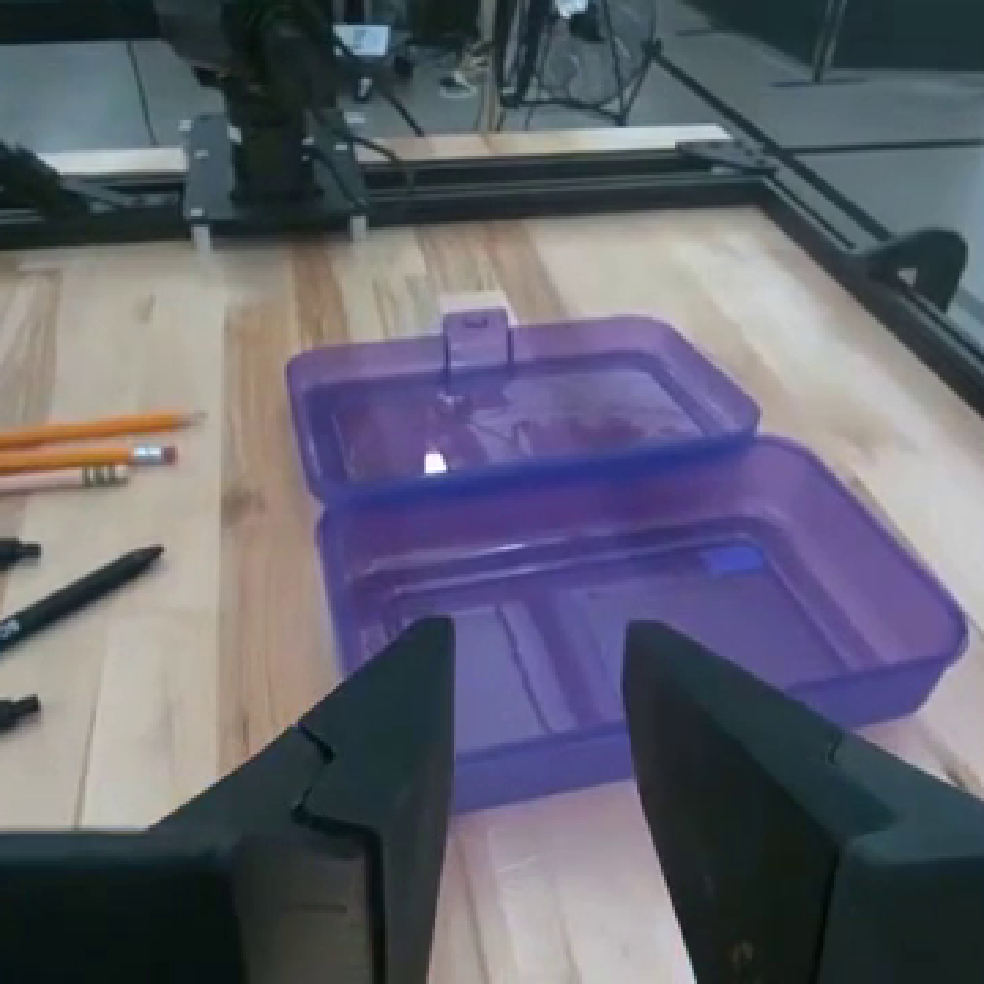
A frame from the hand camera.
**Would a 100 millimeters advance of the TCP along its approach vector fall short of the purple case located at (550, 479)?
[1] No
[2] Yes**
2

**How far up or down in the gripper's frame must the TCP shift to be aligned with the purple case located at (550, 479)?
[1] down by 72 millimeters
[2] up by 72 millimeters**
1

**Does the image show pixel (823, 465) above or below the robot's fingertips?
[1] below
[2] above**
2

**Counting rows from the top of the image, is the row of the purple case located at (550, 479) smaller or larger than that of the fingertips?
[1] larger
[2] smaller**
2

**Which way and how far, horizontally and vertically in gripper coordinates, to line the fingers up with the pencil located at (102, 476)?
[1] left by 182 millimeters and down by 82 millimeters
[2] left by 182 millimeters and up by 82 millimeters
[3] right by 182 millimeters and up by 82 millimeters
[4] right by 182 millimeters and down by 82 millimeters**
1

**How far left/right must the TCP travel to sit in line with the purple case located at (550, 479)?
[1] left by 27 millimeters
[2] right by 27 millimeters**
2

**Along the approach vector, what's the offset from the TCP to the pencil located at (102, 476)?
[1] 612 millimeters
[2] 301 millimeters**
2

